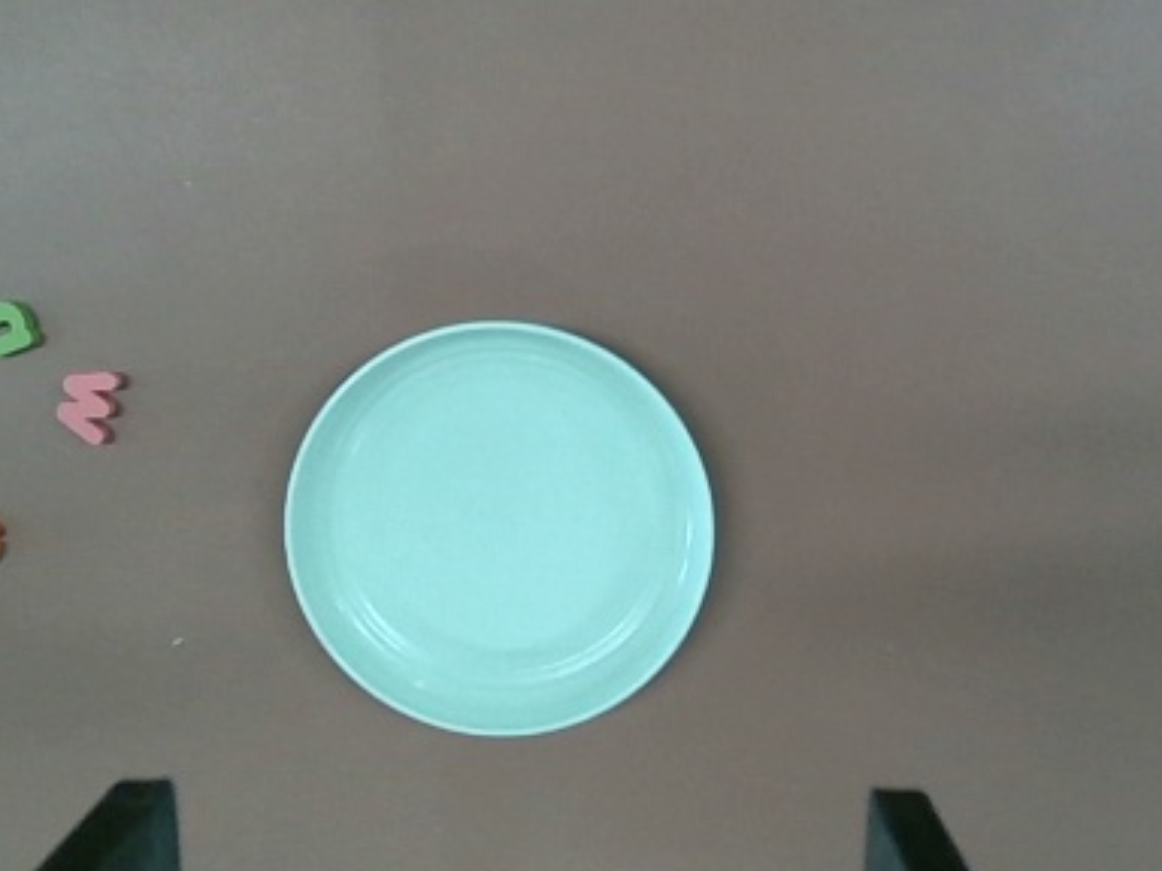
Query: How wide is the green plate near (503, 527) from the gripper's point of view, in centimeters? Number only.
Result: 19.9
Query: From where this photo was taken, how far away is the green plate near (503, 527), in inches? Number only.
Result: 22.1
